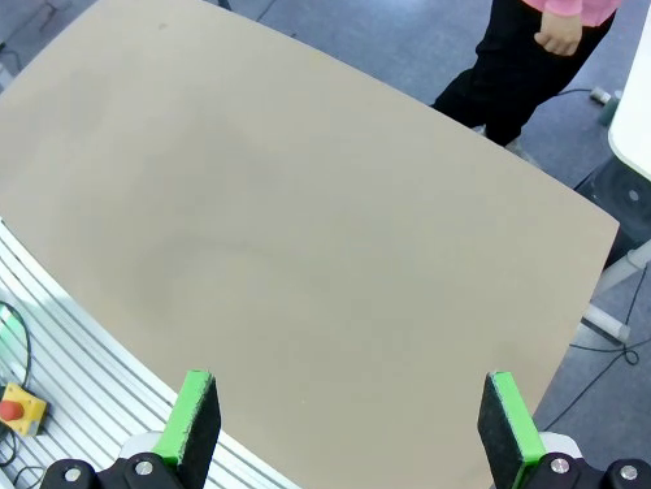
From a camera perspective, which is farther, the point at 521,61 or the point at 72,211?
the point at 521,61

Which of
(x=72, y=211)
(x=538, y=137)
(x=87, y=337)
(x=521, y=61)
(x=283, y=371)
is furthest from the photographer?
(x=538, y=137)

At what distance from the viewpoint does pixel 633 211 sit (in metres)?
1.164

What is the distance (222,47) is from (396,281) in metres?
0.553

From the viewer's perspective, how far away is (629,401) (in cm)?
135.5

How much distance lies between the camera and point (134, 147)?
762mm

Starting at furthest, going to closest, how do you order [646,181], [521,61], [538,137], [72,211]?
[538,137], [646,181], [521,61], [72,211]

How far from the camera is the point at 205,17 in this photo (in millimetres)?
874

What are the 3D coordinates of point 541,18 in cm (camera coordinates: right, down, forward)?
(44.7, -47.7, 84.0)

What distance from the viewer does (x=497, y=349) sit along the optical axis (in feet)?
2.007

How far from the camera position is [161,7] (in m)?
0.900

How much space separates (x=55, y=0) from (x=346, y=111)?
2.677m

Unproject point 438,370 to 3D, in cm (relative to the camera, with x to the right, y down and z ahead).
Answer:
(15.1, 16.9, 60.7)

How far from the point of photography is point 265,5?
2.108m

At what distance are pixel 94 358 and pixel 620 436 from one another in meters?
1.605

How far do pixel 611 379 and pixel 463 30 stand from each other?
1.634 m

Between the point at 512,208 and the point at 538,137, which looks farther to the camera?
the point at 538,137

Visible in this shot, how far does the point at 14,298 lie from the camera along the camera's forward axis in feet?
2.694

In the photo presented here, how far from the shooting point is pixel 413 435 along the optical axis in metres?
0.577

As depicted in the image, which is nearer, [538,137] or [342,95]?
[342,95]

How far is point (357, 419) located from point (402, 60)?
1711 mm

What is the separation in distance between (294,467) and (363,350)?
18.3 centimetres

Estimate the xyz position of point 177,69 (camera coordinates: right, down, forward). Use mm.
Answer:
(-283, -329, 823)
